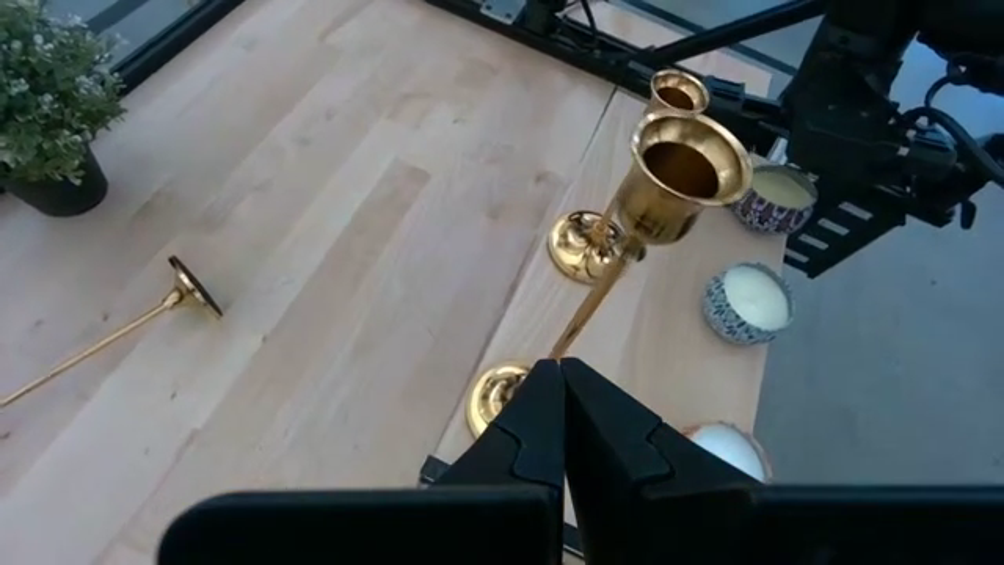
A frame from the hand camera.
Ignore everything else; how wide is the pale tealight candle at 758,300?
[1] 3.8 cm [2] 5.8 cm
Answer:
2
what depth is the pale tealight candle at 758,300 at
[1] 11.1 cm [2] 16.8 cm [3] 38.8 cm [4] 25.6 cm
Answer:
3
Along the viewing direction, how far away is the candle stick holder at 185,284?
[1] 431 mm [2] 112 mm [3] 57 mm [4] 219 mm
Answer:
1
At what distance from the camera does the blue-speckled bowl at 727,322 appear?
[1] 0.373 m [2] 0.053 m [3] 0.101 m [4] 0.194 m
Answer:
1
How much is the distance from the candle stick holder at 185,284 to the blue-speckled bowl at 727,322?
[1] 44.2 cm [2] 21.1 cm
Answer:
1
